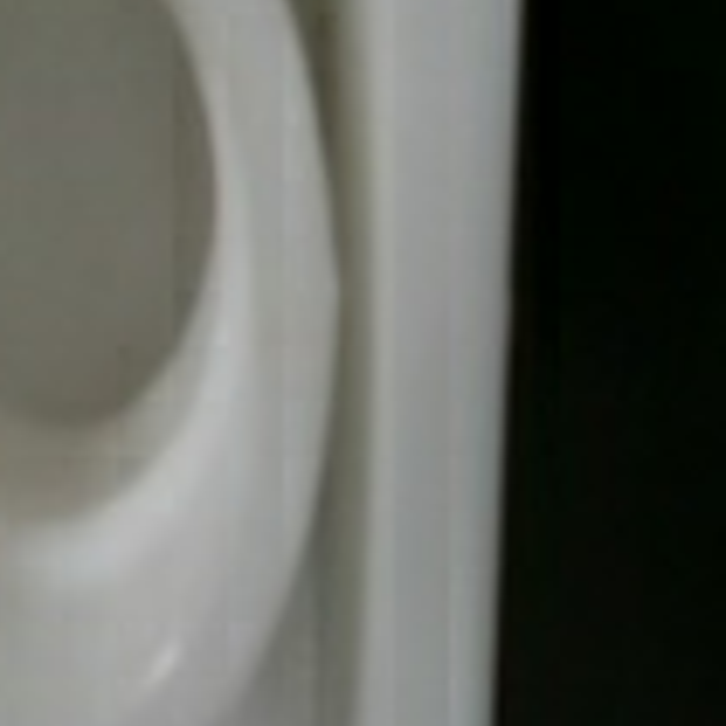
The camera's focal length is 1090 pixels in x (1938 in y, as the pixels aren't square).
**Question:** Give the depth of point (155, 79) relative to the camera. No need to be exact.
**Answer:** Point (155, 79) sits about 3 inches away.

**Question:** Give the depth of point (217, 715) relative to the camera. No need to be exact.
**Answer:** Point (217, 715) sits about 2 inches away.

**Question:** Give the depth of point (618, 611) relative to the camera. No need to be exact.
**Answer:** Point (618, 611) sits about 4 inches away.

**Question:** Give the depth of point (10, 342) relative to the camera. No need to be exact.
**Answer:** Point (10, 342) sits about 3 inches away.

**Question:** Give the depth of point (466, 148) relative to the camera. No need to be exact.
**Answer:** Point (466, 148) sits about 2 inches away.

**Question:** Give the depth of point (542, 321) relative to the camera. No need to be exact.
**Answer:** Point (542, 321) sits about 4 inches away.

